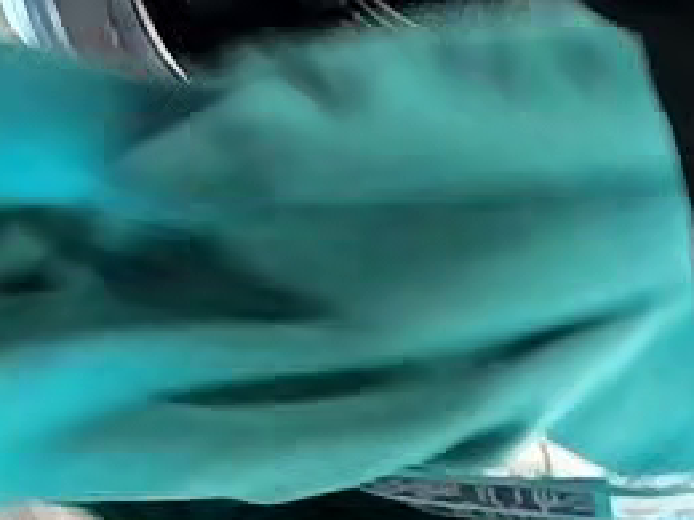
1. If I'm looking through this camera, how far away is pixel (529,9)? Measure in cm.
roughly 15.3 centimetres
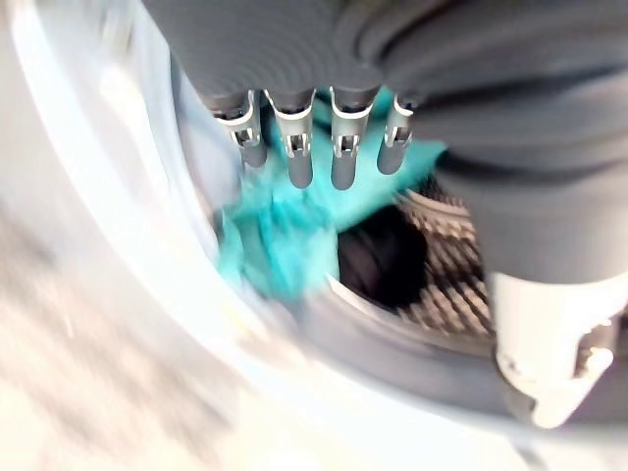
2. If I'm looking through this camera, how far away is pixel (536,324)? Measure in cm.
roughly 9.3 centimetres
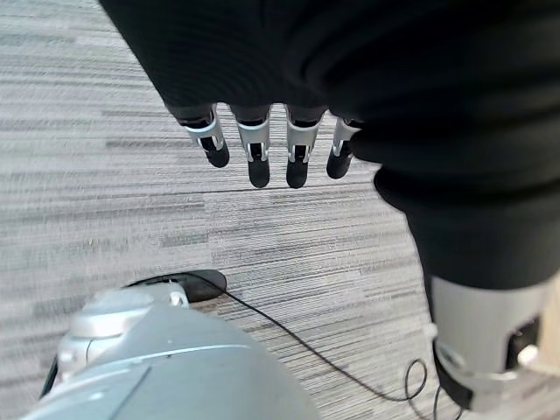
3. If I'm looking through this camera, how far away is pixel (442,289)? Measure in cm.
roughly 6.8 centimetres
